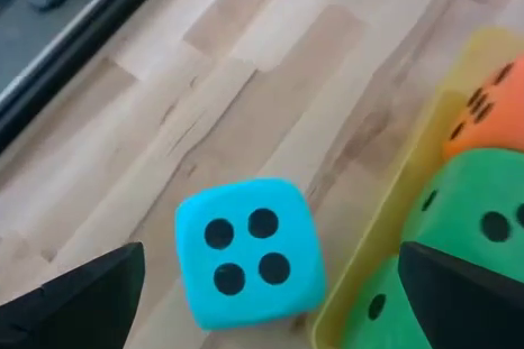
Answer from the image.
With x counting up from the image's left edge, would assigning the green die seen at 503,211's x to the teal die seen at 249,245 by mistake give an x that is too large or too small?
Too large
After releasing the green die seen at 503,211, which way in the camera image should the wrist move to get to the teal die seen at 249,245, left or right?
Left
